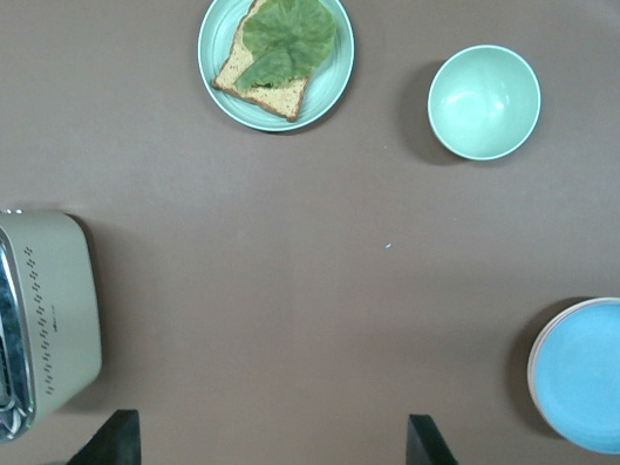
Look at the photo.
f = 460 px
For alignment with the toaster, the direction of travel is left.
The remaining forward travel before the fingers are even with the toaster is 30.2 cm.
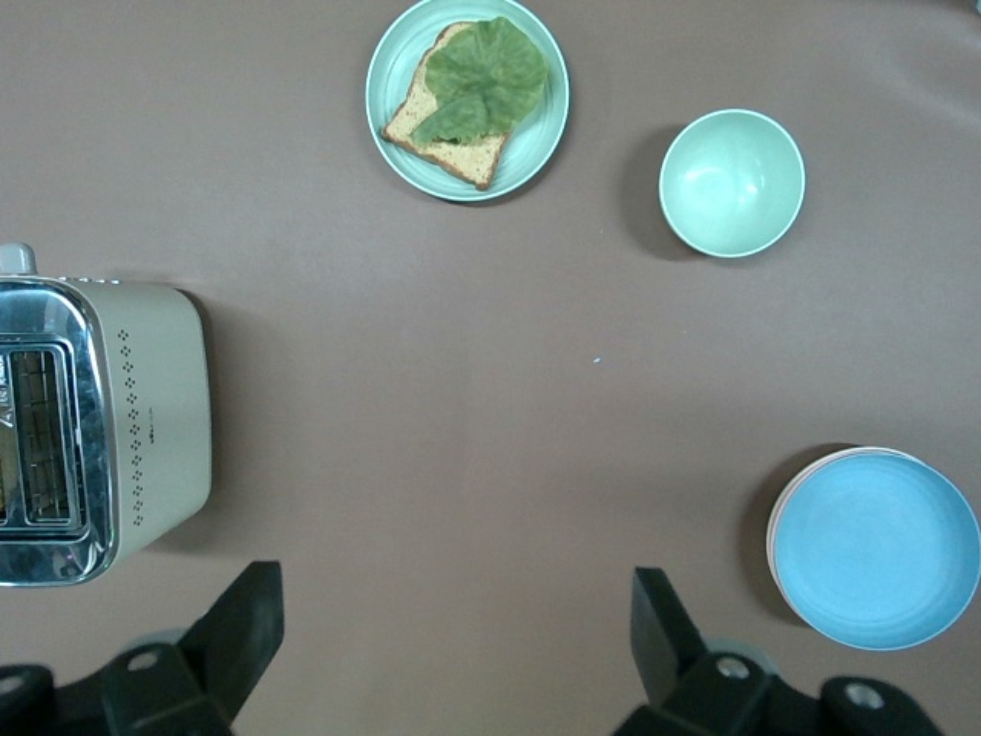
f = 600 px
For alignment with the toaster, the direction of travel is left.
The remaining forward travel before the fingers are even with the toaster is 30.4 cm.
